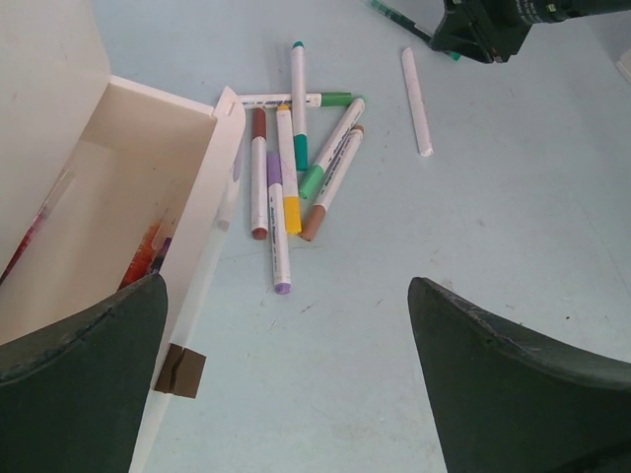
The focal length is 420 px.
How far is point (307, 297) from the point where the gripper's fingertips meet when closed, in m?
0.188

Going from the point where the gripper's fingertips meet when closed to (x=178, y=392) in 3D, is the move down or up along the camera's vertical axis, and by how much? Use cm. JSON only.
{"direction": "down", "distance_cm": 4.9}

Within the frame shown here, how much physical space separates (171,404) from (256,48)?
1.083 feet

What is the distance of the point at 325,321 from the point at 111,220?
17.3 centimetres

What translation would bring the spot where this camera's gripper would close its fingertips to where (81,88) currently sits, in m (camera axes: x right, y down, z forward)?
(-0.090, -0.082, 0.026)

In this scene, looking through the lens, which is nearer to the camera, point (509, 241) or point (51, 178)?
point (51, 178)

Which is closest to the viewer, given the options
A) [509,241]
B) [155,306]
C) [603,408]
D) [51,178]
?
[603,408]

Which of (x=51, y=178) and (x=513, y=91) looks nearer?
(x=51, y=178)

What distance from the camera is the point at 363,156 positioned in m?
0.393

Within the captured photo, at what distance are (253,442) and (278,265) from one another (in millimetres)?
128

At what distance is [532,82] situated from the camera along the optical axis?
46.8cm

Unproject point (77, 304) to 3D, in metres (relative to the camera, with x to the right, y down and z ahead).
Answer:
(-0.129, 0.037, 0.220)

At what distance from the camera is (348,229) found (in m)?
0.363

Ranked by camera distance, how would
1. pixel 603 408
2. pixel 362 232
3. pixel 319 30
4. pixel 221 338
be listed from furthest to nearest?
pixel 319 30 → pixel 362 232 → pixel 221 338 → pixel 603 408

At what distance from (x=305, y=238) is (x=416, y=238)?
0.099 m

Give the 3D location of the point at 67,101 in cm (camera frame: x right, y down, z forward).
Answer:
(-10.2, -5.5, 16.8)

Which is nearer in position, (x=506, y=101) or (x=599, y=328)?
(x=599, y=328)

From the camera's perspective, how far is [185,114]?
0.678 ft

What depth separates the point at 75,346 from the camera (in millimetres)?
85

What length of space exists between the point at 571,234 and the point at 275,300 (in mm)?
283

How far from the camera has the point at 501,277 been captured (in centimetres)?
37.5

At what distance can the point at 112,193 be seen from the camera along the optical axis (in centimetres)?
24.6

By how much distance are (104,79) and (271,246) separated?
0.183 meters

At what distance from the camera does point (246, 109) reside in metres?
0.386

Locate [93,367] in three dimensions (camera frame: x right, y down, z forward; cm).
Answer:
(-5.1, 3.0, 9.3)

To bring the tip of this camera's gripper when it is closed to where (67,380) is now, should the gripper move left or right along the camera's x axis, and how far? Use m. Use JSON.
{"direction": "left", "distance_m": 0.039}

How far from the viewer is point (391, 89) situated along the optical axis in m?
0.427
